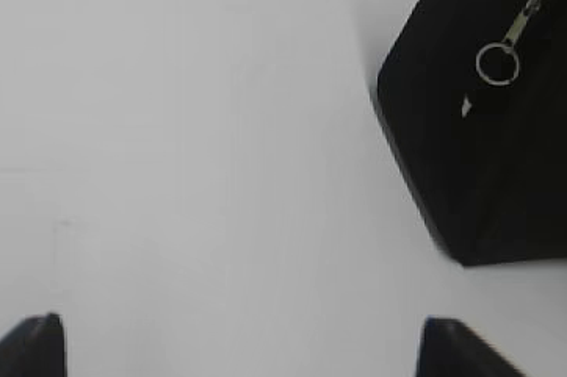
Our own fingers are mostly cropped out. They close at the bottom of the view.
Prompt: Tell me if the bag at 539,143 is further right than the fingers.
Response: yes

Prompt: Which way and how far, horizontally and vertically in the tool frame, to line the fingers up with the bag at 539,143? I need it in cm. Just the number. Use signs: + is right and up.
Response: 13.8, -4.1

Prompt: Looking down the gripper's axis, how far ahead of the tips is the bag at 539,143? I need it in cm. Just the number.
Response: 23.6

